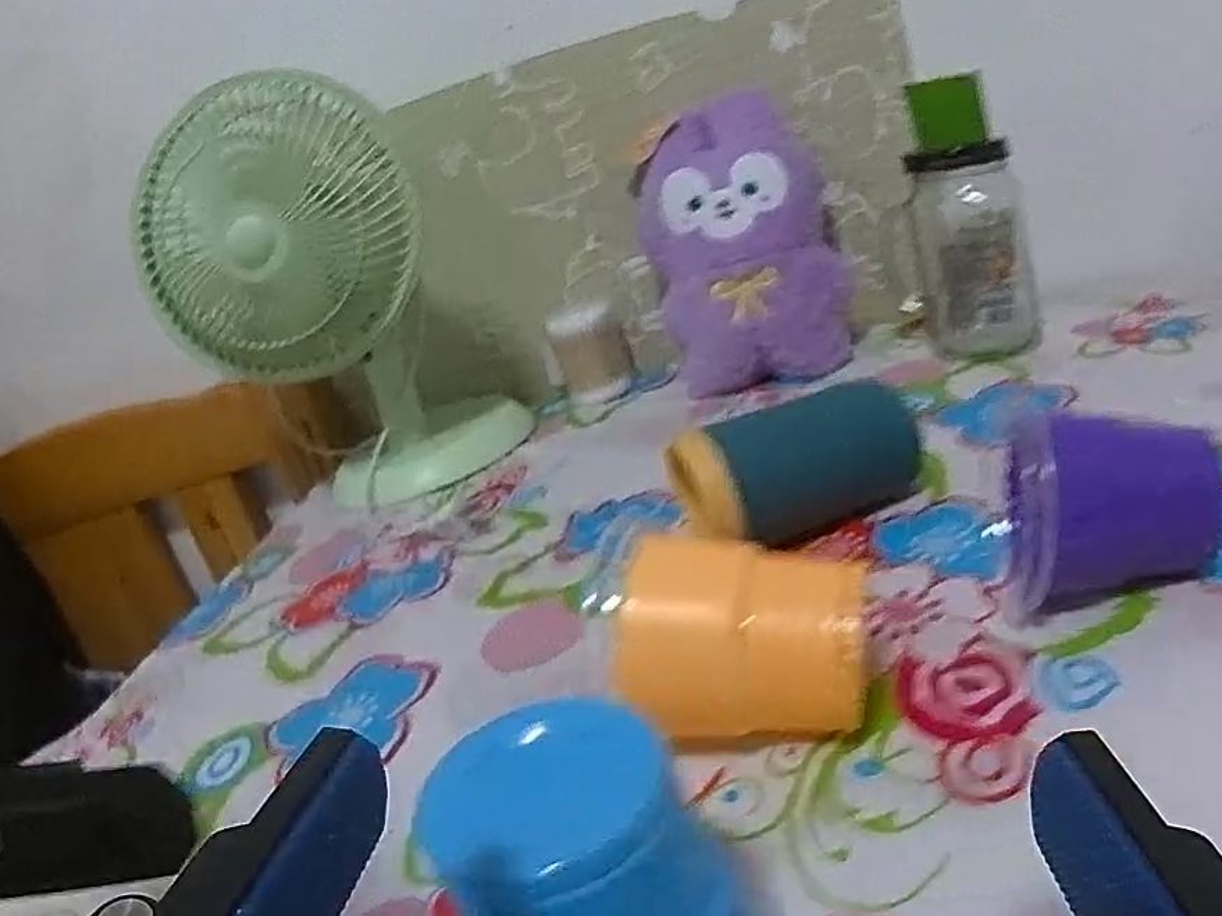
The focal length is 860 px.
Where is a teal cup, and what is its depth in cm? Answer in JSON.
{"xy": [805, 464], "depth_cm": 36.9}
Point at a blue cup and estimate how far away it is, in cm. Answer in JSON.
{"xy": [597, 895], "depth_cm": 13.9}
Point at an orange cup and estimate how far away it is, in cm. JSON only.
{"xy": [743, 652], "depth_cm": 23.3}
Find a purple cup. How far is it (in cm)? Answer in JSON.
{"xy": [1118, 513], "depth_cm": 25.6}
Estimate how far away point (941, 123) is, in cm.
48.9
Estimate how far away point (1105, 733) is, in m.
0.227
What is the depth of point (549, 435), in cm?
64.2
